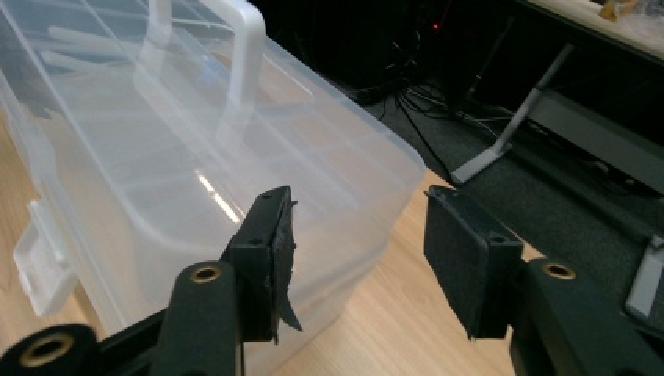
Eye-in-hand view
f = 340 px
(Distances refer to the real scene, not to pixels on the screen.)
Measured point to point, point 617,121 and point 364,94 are 1.1 m apart.
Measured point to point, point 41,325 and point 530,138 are 2.1 m apart.
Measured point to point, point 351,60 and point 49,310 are 1.7 m apart.
